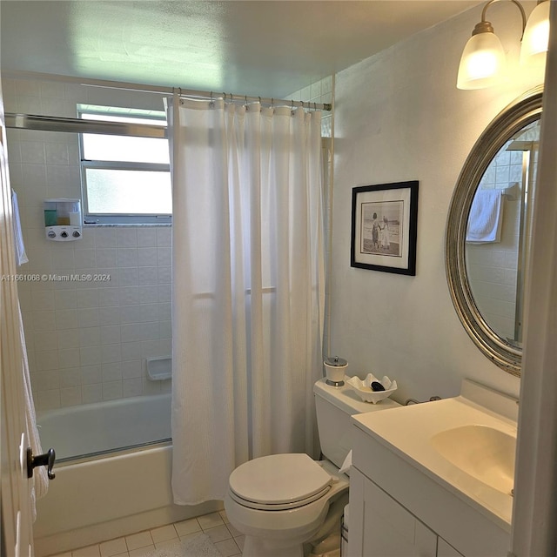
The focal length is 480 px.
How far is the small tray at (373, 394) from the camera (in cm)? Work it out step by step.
Opposite edges: (346, 381), (396, 389)
Real size ≈ 22.6 cm
Apparent size = sqrt((396 - 346)^2 + (389 - 381)^2) = 51 px
Distance from the camera = focal length * real size / apparent size = 480 * 22.6 / 51 = 212.7 cm
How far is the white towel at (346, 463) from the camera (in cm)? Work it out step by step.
Opposite edges: (351, 449), (340, 473)
Real size ≈ 11.0 cm
Apparent size = sqrt((351 - 340)^2 + (473 - 449)^2) = 26 px
Distance from the camera = focal length * real size / apparent size = 480 * 11.0 / 26 = 203.1 cm
